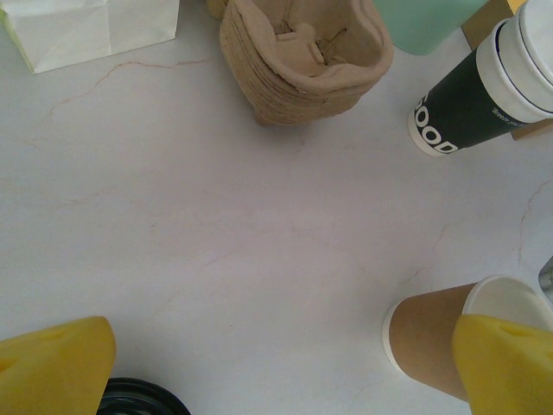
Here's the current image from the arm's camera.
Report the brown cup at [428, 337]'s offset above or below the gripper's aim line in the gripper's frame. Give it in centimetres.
down: 10.5 cm
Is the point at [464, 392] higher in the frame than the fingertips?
no
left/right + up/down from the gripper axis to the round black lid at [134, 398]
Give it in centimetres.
left: 7.3 cm; down: 8.7 cm
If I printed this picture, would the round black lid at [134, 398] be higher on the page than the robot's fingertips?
no
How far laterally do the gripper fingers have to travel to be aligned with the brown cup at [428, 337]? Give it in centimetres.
right: 9.9 cm
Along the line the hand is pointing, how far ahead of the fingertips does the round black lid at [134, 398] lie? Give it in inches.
approx. 1.6 in
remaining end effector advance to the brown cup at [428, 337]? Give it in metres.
approx. 0.098 m
